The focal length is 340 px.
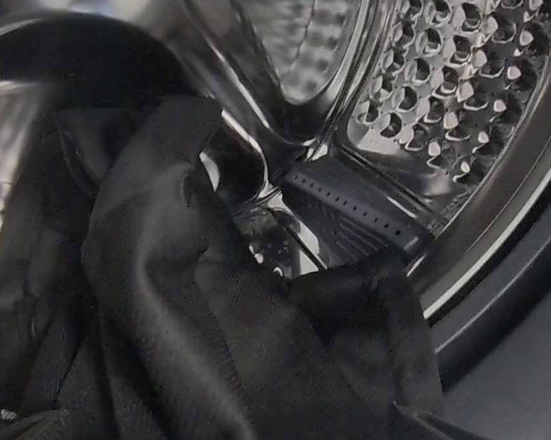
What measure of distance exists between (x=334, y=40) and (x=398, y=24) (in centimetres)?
6.2

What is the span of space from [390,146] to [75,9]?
272 mm

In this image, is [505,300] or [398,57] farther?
[398,57]

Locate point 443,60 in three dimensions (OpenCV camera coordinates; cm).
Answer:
(14.3, -13.3, 26.0)

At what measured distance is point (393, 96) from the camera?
301 mm

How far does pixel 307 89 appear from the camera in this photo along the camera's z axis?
321 millimetres

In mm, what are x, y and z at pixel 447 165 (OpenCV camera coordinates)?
(142, -45, 267)

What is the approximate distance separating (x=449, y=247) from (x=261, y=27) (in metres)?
0.22

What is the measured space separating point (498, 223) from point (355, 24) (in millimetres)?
256

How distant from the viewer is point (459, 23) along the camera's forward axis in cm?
24.0

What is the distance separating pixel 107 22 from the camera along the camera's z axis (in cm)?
18.4

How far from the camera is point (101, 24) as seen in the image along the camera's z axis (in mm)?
183

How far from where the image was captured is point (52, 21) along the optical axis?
165mm

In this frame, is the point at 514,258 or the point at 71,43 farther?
the point at 71,43

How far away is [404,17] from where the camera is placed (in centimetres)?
27.8

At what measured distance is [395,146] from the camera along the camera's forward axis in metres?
0.30

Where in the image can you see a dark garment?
[185, 264]

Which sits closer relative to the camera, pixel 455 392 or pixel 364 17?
pixel 455 392
